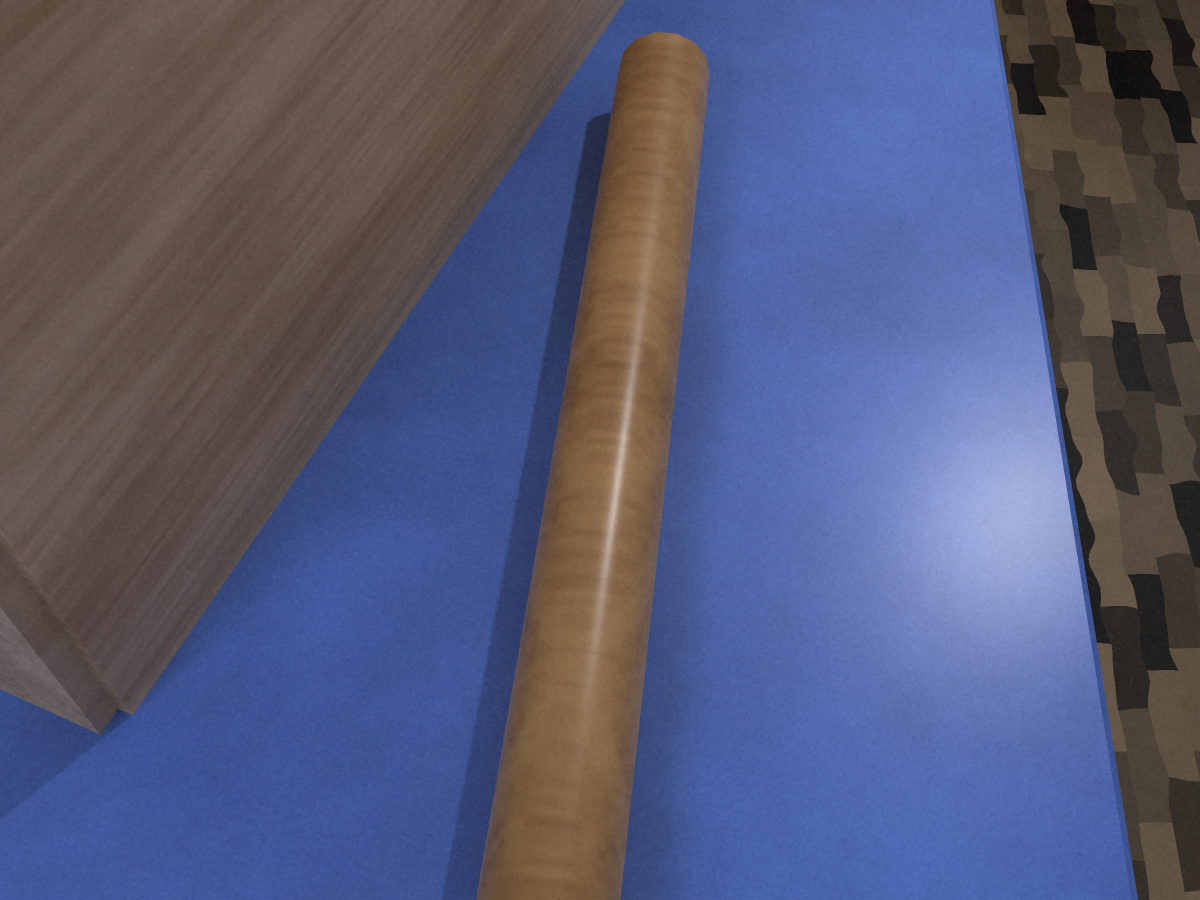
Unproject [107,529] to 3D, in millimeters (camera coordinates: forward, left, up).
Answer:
(228, 87, -14)

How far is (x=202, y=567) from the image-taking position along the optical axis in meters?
0.265

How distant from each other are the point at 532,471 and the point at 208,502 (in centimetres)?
7.2

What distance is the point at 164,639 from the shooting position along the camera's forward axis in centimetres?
26.0

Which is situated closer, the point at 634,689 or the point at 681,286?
the point at 634,689

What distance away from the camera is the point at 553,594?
0.247 meters

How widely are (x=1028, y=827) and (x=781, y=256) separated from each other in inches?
6.04

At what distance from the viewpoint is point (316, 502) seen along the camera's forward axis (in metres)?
0.288

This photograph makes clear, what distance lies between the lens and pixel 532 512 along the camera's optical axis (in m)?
0.286

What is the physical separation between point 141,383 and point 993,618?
17.6cm

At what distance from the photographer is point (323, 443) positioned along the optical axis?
29.7cm

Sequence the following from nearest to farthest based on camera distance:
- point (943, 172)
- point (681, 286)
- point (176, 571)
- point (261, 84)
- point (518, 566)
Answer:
point (261, 84) < point (176, 571) < point (518, 566) < point (681, 286) < point (943, 172)

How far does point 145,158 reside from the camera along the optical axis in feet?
0.668

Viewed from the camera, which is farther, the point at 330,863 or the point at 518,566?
the point at 518,566

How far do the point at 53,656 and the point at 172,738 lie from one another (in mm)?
34

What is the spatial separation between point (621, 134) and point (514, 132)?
1.40 inches

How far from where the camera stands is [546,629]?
24.3cm

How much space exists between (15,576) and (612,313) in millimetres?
134

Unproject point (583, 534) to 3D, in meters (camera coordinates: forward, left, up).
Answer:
(0.253, 0.003, -0.017)

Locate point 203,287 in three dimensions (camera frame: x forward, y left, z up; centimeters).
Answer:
(23.1, 7.1, 2.9)

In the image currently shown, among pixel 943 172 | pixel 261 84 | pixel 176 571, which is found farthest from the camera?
pixel 943 172

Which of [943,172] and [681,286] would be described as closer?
[681,286]

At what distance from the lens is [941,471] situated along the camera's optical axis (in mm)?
293
